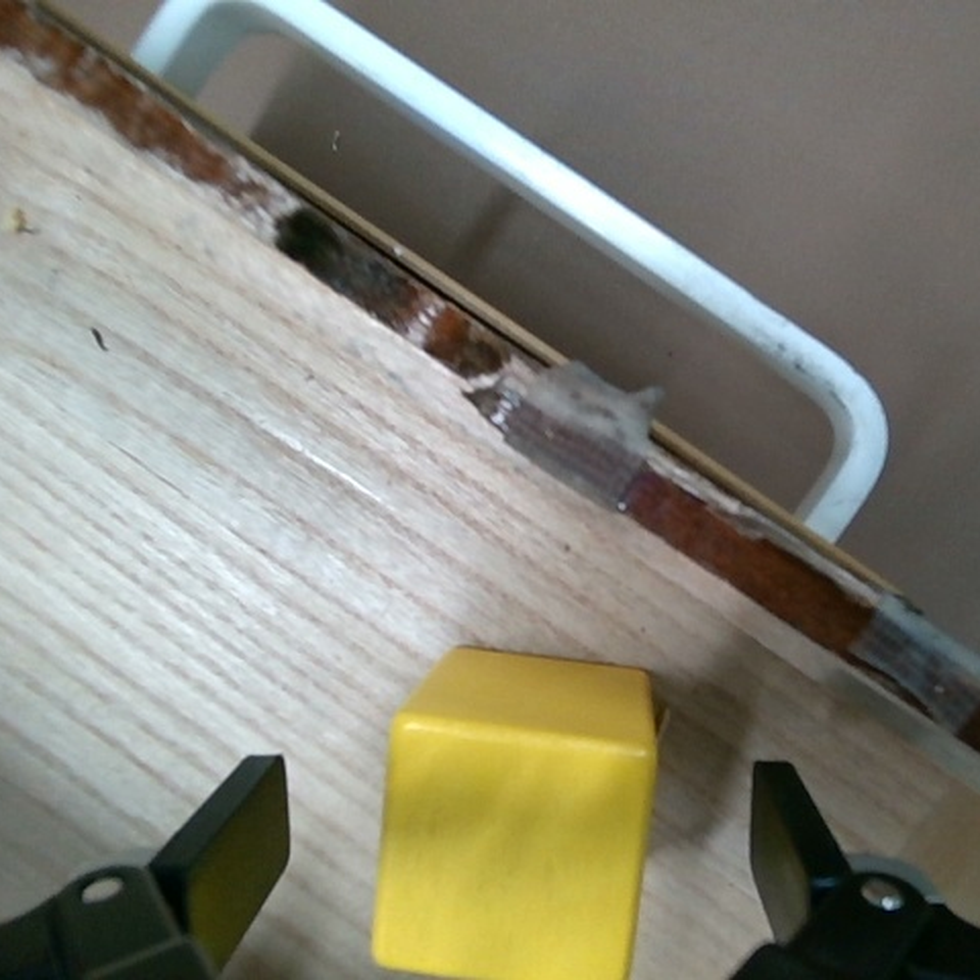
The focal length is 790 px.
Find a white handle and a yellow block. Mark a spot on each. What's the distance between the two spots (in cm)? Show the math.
White handle: pixel (190, 35), depth ≈ 15.5 cm
Yellow block: pixel (521, 756), depth ≈ 14.2 cm
Offset across the image ≈ 15.3 cm
Depth offset = 15.5 - 14.2 = 1.3 cm
Straight-line distance = √(offset across the image² + depth offset²) = √(15.3² + 1.3²) = 15.4 cm
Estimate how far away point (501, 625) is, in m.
0.19
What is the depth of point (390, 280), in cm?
13.0
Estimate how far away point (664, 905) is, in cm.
19.6
